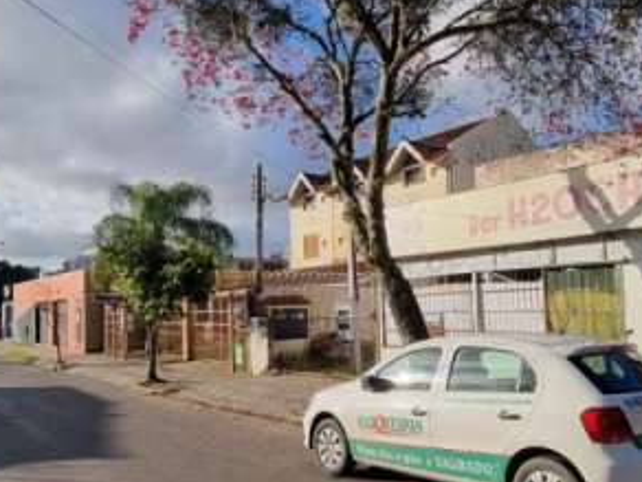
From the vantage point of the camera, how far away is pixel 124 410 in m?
13.3

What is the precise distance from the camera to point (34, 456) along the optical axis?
8668 mm

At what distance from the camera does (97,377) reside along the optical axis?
70.6ft

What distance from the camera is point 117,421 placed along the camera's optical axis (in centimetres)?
1172

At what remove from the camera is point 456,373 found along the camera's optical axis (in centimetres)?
607

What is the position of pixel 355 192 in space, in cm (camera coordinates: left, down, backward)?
(-53, -73, -1081)

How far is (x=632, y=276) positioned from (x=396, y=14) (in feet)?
16.8

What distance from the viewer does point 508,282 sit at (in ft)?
39.5

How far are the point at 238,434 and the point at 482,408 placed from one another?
5479 millimetres

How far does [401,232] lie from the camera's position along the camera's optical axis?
14109mm

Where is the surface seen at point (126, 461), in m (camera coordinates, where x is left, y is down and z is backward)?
(2.34, 2.66, -8.23)

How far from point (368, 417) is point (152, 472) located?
2.61m

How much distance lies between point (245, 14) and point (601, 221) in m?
6.39

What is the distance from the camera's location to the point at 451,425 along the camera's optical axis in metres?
5.89

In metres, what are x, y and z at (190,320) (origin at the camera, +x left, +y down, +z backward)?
(4.83, 2.97, -25.50)

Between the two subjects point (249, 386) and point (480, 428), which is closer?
point (480, 428)

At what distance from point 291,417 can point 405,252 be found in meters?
4.22

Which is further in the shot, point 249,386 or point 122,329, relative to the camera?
point 122,329

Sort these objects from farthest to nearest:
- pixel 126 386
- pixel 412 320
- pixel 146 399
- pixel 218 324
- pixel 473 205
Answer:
pixel 218 324 > pixel 126 386 > pixel 146 399 > pixel 473 205 > pixel 412 320

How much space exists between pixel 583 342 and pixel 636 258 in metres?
5.06

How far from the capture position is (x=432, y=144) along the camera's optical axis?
95.9 feet

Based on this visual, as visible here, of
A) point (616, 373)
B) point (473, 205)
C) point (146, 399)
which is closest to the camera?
point (616, 373)

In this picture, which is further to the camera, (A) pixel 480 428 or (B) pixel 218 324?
(B) pixel 218 324
